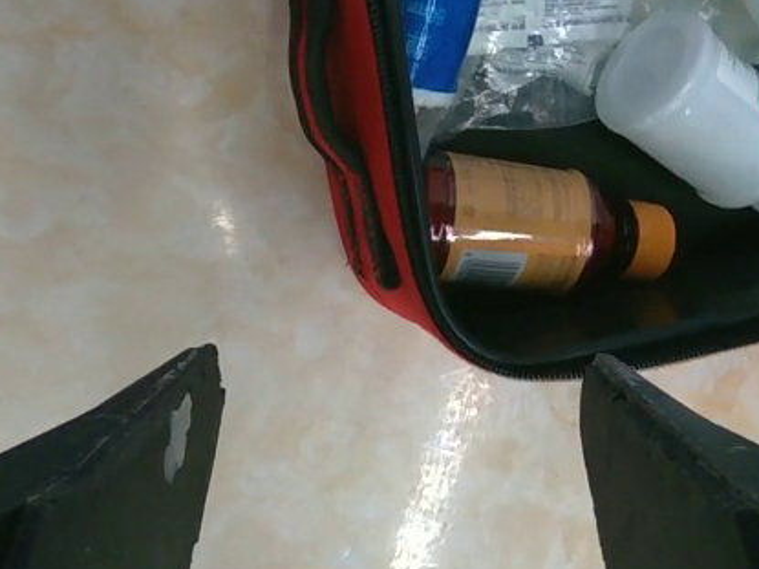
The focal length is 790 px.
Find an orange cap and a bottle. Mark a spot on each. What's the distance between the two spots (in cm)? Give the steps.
Orange cap: pixel (657, 225), depth ≈ 27.6 cm
Bottle: pixel (527, 231), depth ≈ 25.2 cm
Offset across the image ≈ 5.0 cm
Depth offset = 27.6 − 25.2 = 2.4 cm
Distance = √(offset across the image² + depth offset²) = √(5.0² + 2.4²) = 5.5 cm
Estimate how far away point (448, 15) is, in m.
0.233
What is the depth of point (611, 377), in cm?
12.9
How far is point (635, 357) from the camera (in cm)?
23.2
